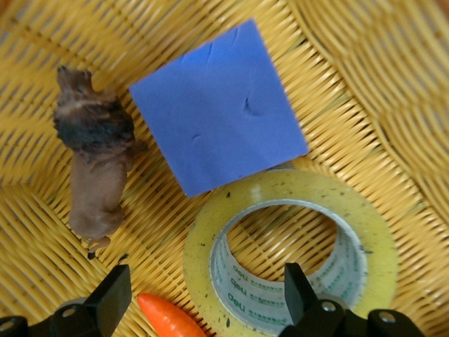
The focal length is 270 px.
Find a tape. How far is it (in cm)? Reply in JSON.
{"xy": [240, 303], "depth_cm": 16.5}
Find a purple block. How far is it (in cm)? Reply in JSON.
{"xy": [215, 109], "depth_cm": 11.0}
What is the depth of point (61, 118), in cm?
11.3
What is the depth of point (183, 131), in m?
0.114
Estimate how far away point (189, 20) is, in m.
0.158
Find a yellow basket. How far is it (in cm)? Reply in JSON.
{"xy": [362, 64], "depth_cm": 13.9}
